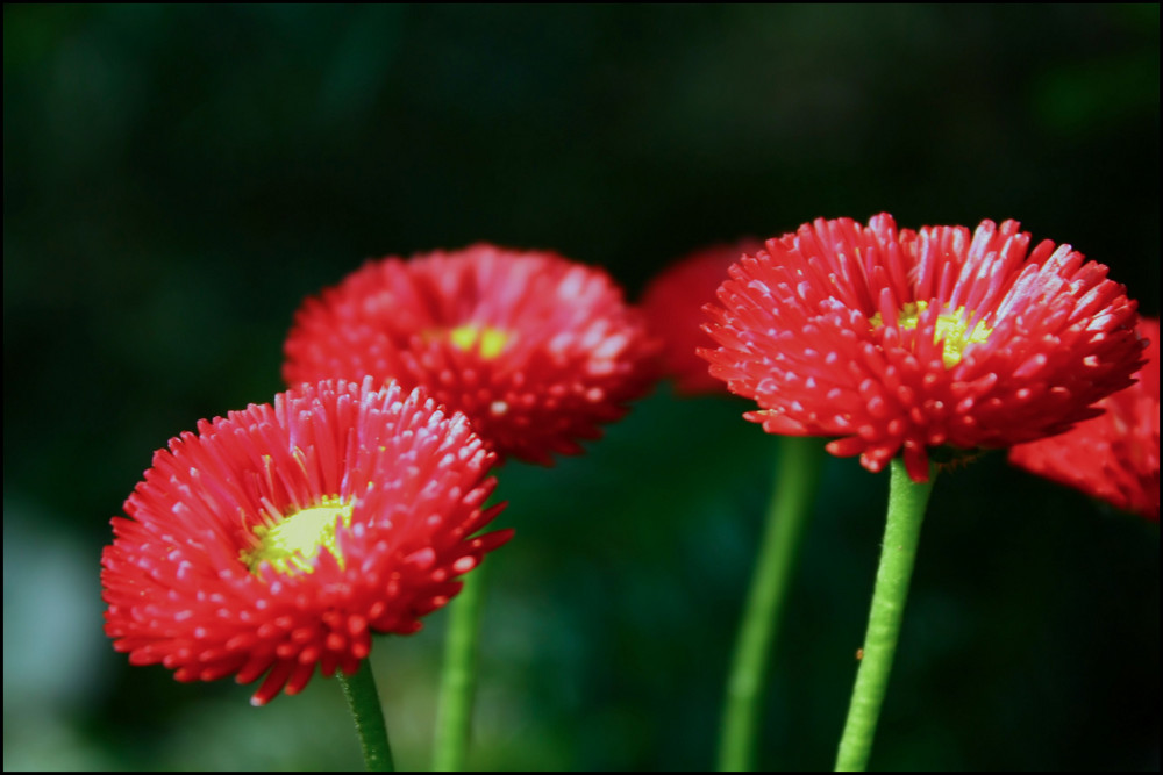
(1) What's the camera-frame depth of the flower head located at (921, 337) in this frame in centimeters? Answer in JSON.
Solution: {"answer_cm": 15.1}
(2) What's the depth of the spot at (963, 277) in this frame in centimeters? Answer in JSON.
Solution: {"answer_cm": 16.7}
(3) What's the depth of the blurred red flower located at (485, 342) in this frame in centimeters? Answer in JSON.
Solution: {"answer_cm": 21.4}
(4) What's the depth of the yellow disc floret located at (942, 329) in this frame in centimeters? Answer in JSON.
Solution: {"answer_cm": 16.4}
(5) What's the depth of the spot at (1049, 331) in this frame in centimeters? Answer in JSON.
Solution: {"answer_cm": 15.2}
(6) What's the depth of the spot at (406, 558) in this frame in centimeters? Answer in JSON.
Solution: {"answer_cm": 14.7}
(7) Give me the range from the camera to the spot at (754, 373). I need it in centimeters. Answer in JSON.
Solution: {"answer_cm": 15.6}
